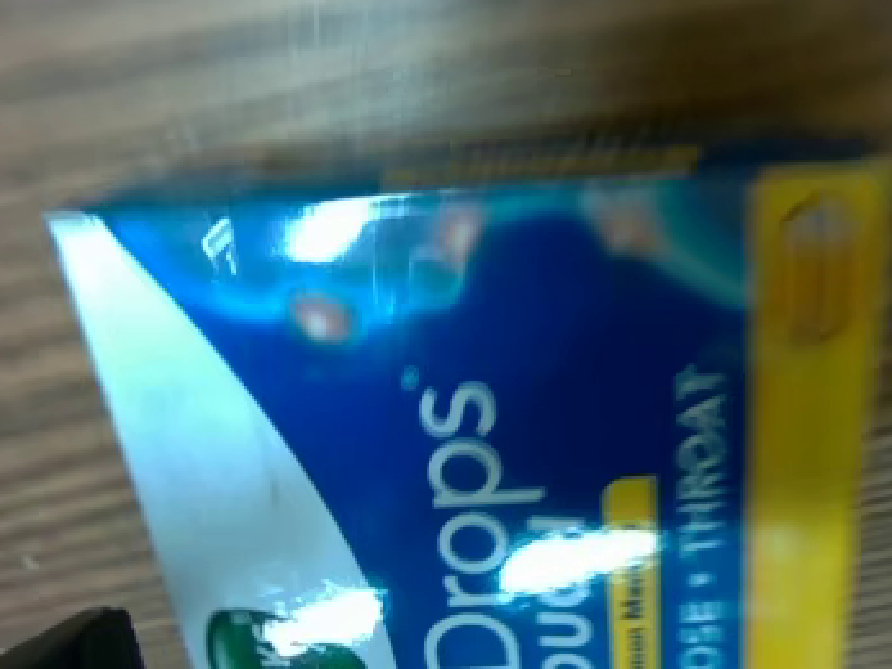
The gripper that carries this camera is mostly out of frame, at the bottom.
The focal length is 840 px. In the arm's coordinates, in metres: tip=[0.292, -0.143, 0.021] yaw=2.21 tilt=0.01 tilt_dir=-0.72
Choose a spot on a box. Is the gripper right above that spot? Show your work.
Box: pixel (489, 366)
Spot straight below the gripper: (523, 639)
Error right in the image: about -0.003 m
Error up in the image: about 0.035 m
Image right, in the arm's axes = (cos(yaw), sin(yaw)) = (cos(2.21), sin(2.21)) = (-0.597, 0.803)
Image up, in the arm's axes = (-sin(yaw), cos(yaw)) = (-0.803, -0.597)
Move = error right * image right + error up * image up = -0.003 * (-0.597, 0.803) + 0.035 * (-0.803, -0.597) = (-0.026, -0.023) m
Goal = tip + move = (0.292, -0.143) + (-0.026, -0.023) = (0.266, -0.166) m
Length of the move = sqrt((-0.026)^2 + (-0.023)^2) = 0.035 m
Lined up (within 0.02 m)? 0.035 >= 0.02, so no
